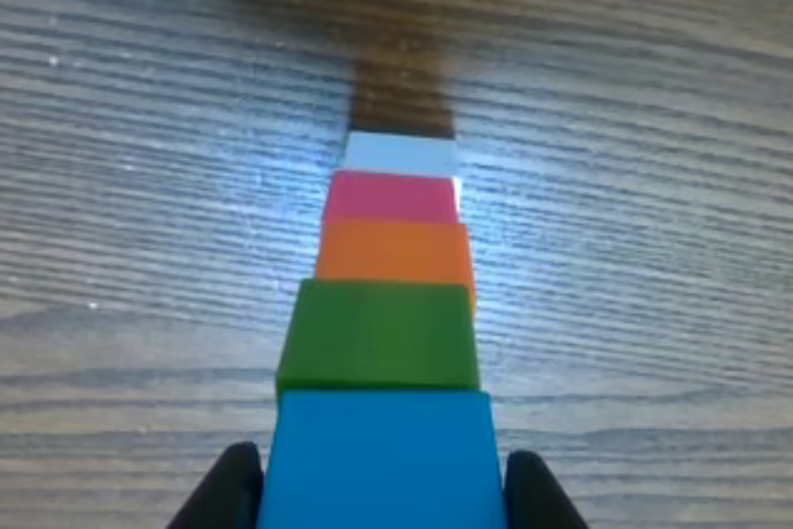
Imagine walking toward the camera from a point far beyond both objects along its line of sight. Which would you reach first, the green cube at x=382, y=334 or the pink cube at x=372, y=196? the pink cube
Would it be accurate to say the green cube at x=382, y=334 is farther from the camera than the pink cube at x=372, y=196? no
